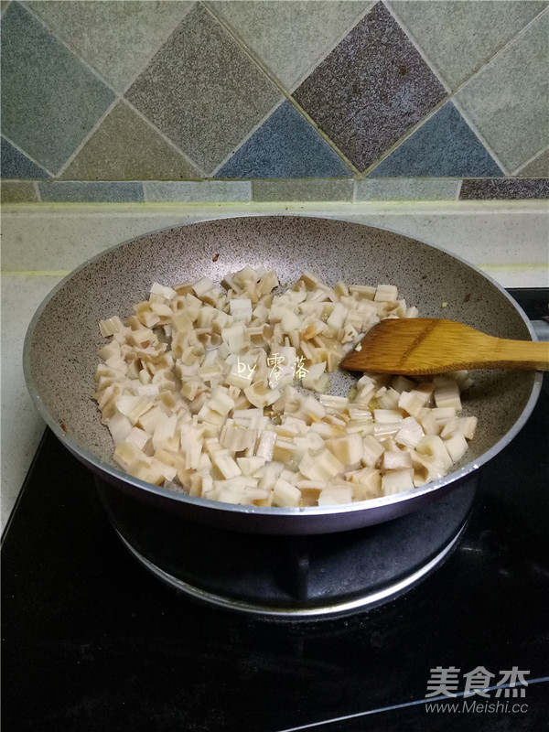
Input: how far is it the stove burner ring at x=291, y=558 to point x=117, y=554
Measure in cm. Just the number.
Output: 9.6
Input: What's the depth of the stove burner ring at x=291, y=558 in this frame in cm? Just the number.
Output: 46.2
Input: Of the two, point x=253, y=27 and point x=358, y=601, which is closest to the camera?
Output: point x=358, y=601
